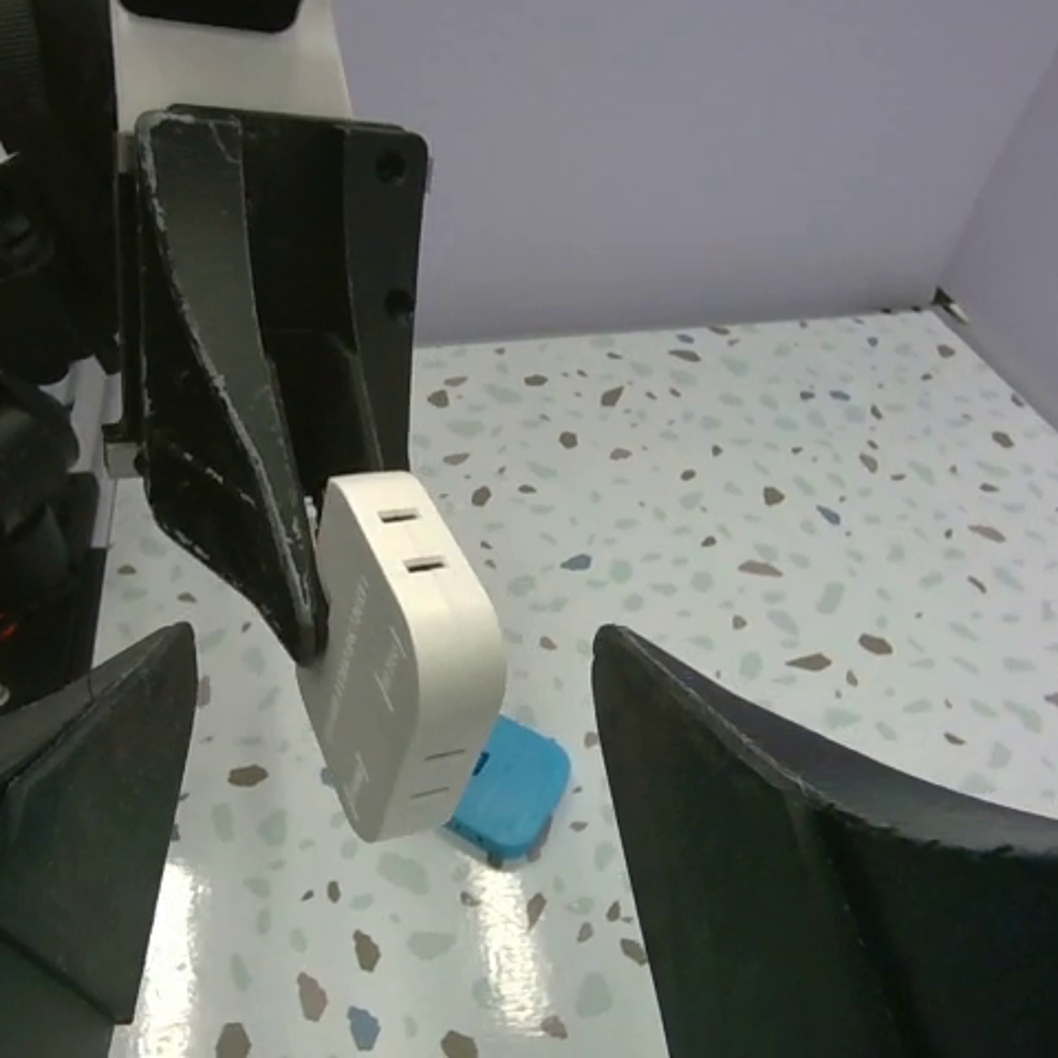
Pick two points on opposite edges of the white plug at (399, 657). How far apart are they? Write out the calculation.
Actual span ≈ 6.9 cm
Endpoints: (354, 476), (441, 822)
Span in the image = √((441 − 354)² + (822 − 476)²) = 357 px
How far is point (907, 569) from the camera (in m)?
0.553
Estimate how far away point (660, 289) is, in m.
0.774
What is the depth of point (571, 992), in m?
0.380
